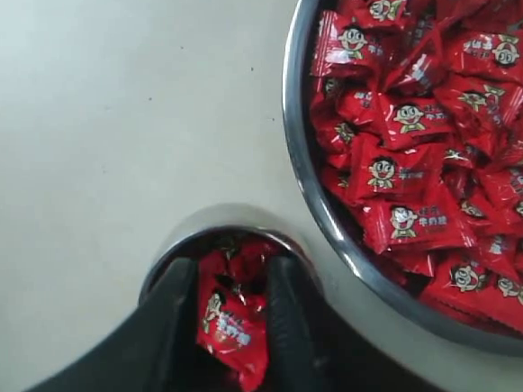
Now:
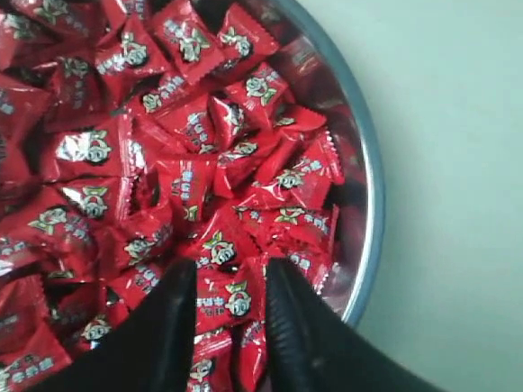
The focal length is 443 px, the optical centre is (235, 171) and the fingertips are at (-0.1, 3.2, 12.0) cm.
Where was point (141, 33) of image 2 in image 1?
out of view
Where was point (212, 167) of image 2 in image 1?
out of view
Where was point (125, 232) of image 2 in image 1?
[516, 134]
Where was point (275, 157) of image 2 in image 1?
out of view
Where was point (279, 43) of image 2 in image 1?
out of view
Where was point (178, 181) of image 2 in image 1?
out of view
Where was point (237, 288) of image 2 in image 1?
out of view
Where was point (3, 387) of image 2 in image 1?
[410, 224]
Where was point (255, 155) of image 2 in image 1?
out of view
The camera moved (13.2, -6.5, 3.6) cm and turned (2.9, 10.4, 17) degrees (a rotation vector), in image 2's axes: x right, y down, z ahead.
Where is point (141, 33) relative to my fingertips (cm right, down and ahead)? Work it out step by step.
In image 1: out of view, so can't triangulate
Depth by eye ≈ 20.6 cm
Right of the camera = (x - centre x) * depth / focal length = (141 - 235) * 20.6 / 443 = -4.4 cm
Down from the camera = (y - centre y) * depth / focal length = (33 - 171) * 20.6 / 443 = -6.4 cm
From the fingertips = (right, down, depth) - fingertips = (-4.4, -6.4, 20.6) - (-0.1, 3.2, 12.0) = (-4.3, -9.6, 8.6) cm
Between the fingers? no
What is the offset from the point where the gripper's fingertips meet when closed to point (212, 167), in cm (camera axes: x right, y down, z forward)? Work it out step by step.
In image 1: out of view, so can't triangulate
Depth by eye ≈ 20.3 cm
Right of the camera = (x - centre x) * depth / focal length = (212 - 235) * 20.3 / 443 = -1.1 cm
Down from the camera = (y - centre y) * depth / focal length = (167 - 171) * 20.3 / 443 = -0.2 cm
From the fingertips = (right, down, depth) - fingertips = (-1.1, -0.2, 20.3) - (-0.1, 3.2, 12.0) = (-1.0, -3.4, 8.3) cm
Between the fingers? no
